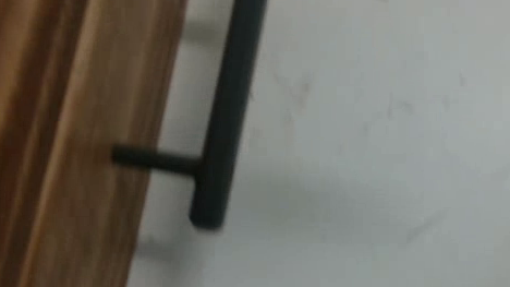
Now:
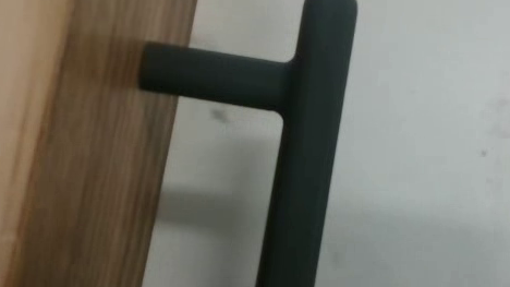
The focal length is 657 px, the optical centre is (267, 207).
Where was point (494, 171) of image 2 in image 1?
out of view
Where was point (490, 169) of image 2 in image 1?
out of view
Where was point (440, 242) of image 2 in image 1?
out of view
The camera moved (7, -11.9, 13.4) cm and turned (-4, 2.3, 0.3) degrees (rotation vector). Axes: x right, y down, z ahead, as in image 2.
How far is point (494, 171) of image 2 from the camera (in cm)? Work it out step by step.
Same point in image 1: out of view, so can't triangulate
Depth by eye ≈ 25.1 cm
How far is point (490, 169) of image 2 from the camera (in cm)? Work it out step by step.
Same point in image 1: out of view, so can't triangulate
Depth by eye ≈ 25.1 cm
